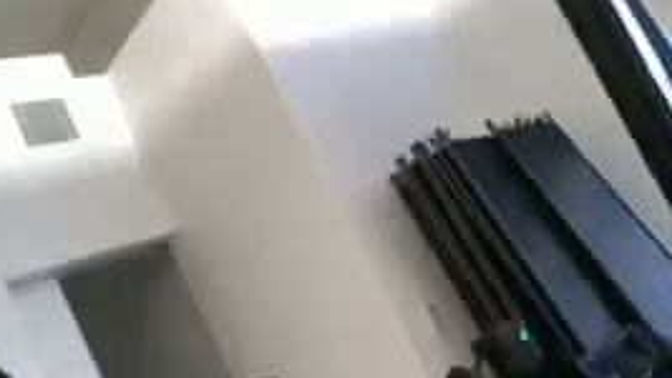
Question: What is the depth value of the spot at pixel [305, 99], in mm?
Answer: 3119 millimetres

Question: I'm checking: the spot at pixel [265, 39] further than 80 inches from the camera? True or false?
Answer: true

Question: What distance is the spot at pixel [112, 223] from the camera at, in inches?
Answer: 133.2 inches

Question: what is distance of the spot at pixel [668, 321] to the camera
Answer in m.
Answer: 3.055 metres

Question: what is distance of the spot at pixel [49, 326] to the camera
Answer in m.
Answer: 3.164 metres

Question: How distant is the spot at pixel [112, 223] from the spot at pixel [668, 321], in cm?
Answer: 221.8 centimetres

